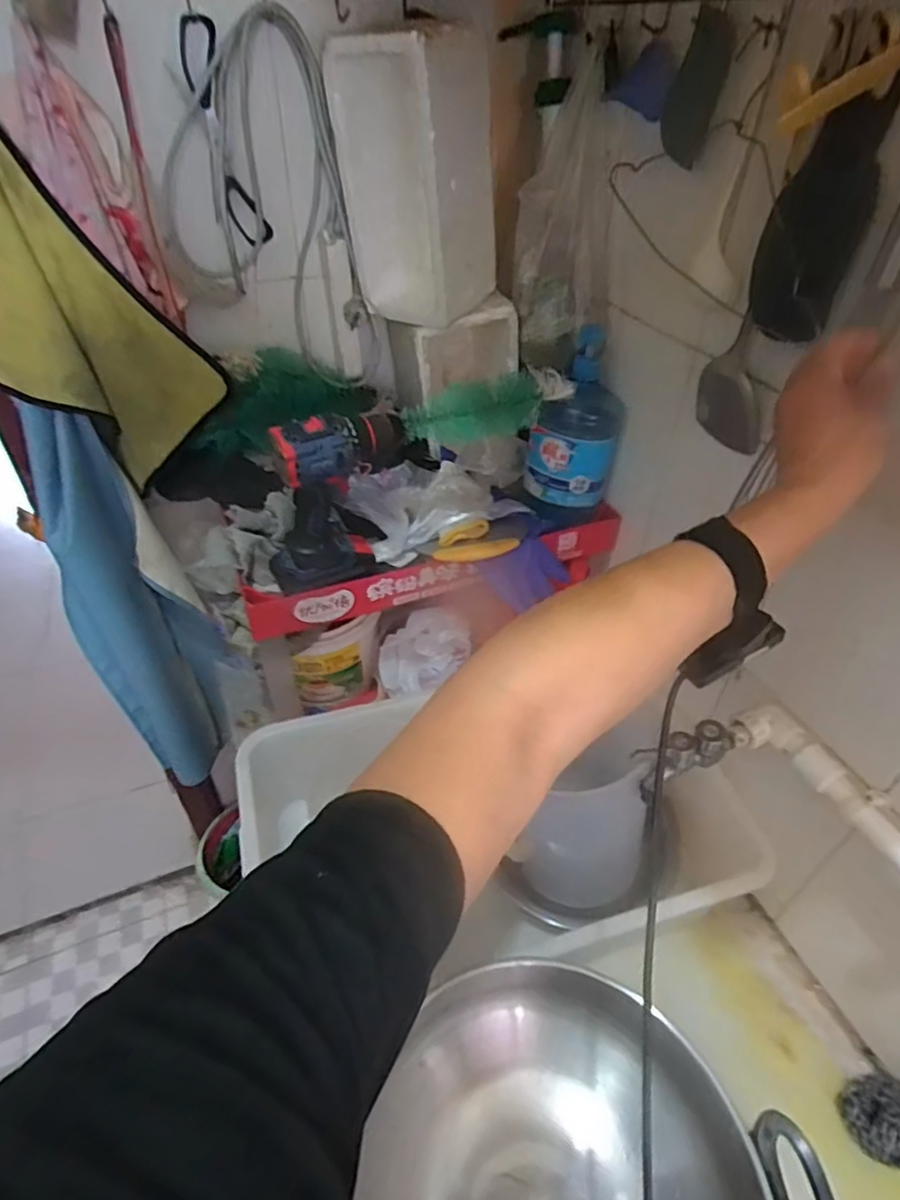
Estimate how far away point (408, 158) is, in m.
0.671
